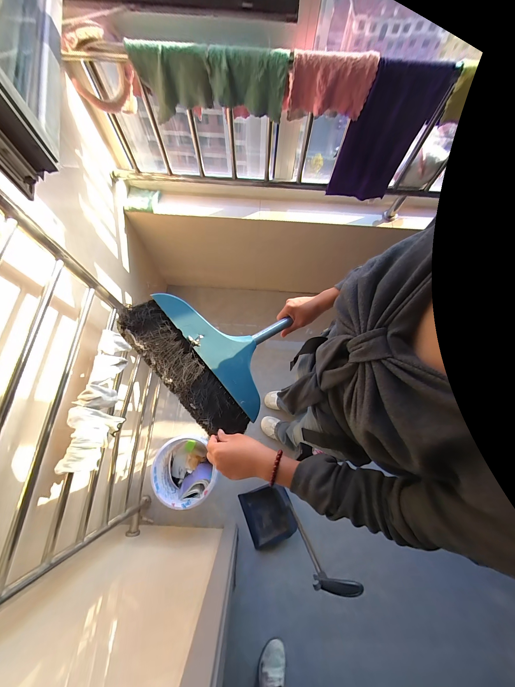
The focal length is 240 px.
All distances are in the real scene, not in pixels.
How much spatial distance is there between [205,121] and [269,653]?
2017 mm

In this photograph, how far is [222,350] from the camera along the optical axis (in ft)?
1.634

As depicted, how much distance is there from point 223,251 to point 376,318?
3.790 ft

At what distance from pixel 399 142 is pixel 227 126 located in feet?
1.826

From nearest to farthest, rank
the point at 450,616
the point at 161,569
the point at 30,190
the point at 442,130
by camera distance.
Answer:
1. the point at 30,190
2. the point at 442,130
3. the point at 161,569
4. the point at 450,616

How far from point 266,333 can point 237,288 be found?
1068 millimetres

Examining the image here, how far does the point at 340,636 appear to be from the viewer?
1.169 m

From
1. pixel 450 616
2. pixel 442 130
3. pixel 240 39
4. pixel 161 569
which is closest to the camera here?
pixel 240 39

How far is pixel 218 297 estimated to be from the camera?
161.6cm

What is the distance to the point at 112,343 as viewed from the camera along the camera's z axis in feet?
2.716

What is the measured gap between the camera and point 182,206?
1060 mm

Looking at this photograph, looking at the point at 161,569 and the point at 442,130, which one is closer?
the point at 442,130

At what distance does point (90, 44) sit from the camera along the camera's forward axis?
0.622m

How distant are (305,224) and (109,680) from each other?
1.968m

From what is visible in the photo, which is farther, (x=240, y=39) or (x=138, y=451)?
(x=138, y=451)

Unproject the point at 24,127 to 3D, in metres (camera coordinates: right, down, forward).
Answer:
(-0.338, -0.314, 0.349)

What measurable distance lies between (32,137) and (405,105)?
35.30 inches

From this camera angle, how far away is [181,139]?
3.258 ft

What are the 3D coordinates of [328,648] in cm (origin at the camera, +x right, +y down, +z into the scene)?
(33.5, 144.6, 113.9)

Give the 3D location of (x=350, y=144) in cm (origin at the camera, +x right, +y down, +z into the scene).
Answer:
(30.4, -65.1, 78.9)

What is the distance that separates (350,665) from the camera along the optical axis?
1094 millimetres

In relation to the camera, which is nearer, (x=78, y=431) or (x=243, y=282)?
(x=78, y=431)

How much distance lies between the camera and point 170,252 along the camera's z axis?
4.257 ft
